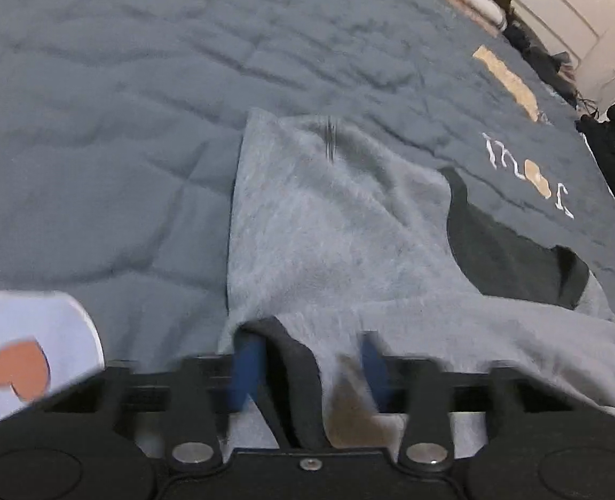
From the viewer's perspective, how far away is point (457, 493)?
0.051 m

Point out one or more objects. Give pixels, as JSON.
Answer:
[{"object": "grey sweatshirt", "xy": [326, 236]}, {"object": "grey quilt", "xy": [60, 103]}]

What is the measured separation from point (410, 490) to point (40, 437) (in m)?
0.066

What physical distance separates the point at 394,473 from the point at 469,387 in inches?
1.57

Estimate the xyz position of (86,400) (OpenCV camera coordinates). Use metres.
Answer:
(-0.053, 0.037, 0.081)

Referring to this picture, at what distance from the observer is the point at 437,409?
0.249 ft

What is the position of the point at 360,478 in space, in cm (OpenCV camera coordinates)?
(0.8, 3.7, 5.7)

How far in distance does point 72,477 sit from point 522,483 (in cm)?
7.2

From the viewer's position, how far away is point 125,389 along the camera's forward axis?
83 millimetres

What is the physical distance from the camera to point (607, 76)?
176.5cm

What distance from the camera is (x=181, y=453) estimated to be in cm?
6.1

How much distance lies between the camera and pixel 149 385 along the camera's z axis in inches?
3.39

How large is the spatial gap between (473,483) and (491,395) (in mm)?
36

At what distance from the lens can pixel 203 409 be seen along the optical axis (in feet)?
0.249

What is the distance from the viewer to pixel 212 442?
0.213ft
